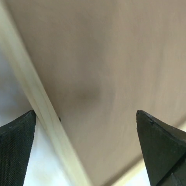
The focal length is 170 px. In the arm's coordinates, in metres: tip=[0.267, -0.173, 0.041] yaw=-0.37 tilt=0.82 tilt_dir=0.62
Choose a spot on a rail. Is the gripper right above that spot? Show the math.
Rail: at (36, 97)
Spot straight below the gripper: (74, 107)
Error right in the picture ≈ -0.037 m
Error up in the picture ≈ 0.015 m
Picture right, in the arm's axes = (cos(yaw), sin(yaw)) = (cos(-0.37), sin(-0.37)) = (0.932, -0.362)
Picture up, in the arm's axes = (-sin(yaw), cos(yaw)) = (0.362, 0.932)
Move = error right * picture right + error up * picture up = -0.037 * (0.932, -0.362) + 0.015 * (0.362, 0.932) = (-0.029, 0.027) m
Target = tip + move = (0.267, -0.173) + (-0.029, 0.027) = (0.238, -0.146) m
Length of the move = sqrt((-0.029)^2 + 0.027^2) = 0.040 m
Lined up (within 0.02 m)? 0.040 >= 0.02, so no
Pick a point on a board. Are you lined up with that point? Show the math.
Board: at (137, 58)
Spot straight below the gripper: (74, 107)
Error right in the picture ≈ 0.081 m
Error up in the picture ≈ 0.049 m
Picture right, in the arm's axes = (cos(yaw), sin(yaw)) = (cos(-0.37), sin(-0.37)) = (0.932, -0.362)
Picture up, in the arm's axes = (-sin(yaw), cos(yaw)) = (0.362, 0.932)
Move = error right * picture right + error up * picture up = 0.081 * (0.932, -0.362) + 0.049 * (0.362, 0.932) = (0.093, 0.016) m
Target = tip + move = (0.267, -0.173) + (0.093, 0.016) = (0.360, -0.157) m
Length of the move = sqrt(0.093^2 + 0.016^2) = 0.094 m
Lined up (within 0.02 m)? 0.094 >= 0.02, so no
